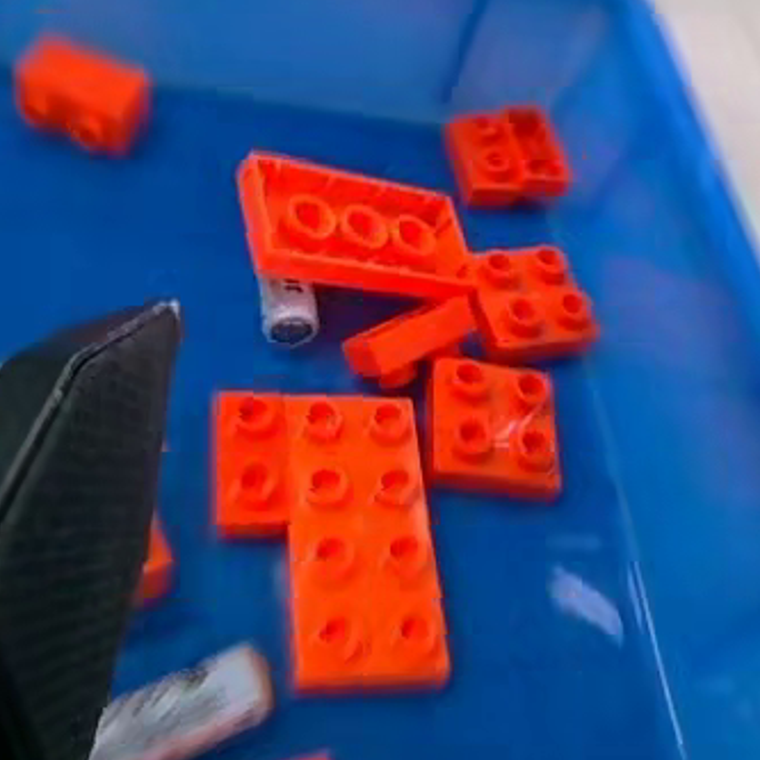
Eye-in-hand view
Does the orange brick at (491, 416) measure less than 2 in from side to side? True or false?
True.
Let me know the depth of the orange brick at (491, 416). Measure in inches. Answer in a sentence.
The estimated depth of the orange brick at (491, 416) from the camera is 8.6 in.
